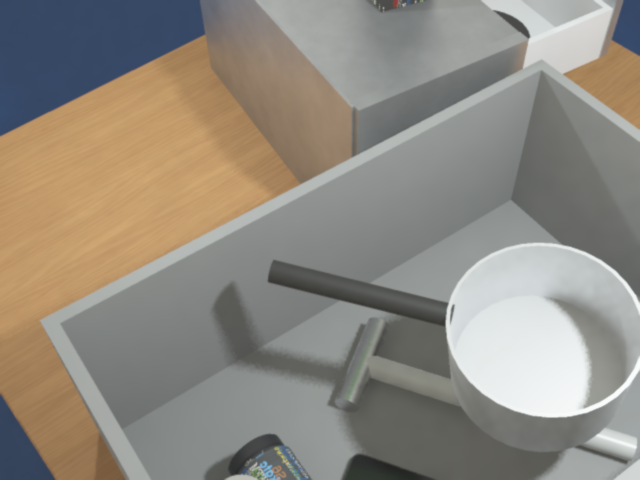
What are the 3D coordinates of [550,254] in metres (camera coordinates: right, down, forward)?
(0.217, 0.014, 0.770)

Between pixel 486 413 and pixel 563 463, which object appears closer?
pixel 486 413

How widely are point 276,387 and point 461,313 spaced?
9.42 inches

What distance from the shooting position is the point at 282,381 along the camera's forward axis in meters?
0.92

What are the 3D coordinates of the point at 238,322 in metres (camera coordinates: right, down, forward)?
(-0.088, 0.089, 0.882)

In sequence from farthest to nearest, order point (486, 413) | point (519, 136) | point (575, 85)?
point (519, 136)
point (575, 85)
point (486, 413)

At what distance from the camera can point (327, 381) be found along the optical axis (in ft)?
3.00

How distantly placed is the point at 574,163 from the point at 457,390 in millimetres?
325

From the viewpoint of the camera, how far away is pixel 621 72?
48.61 inches

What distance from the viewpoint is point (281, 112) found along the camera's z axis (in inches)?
41.55

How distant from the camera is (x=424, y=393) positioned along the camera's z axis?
0.89 meters

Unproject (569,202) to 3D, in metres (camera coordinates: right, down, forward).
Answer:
(0.297, -0.045, 0.976)

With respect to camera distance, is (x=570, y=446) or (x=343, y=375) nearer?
(x=570, y=446)

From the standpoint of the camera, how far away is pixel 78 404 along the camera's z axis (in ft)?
2.98

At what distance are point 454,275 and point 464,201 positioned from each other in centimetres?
9.2

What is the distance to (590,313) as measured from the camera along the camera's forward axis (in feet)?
2.66

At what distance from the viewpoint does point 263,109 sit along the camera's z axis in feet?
3.67

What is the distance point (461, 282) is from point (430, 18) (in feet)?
1.15

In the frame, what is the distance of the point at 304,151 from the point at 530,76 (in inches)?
11.57

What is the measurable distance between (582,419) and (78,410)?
53.4 centimetres

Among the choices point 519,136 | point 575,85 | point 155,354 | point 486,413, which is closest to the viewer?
point 486,413

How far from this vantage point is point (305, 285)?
2.467 feet

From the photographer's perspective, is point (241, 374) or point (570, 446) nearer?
point (570, 446)
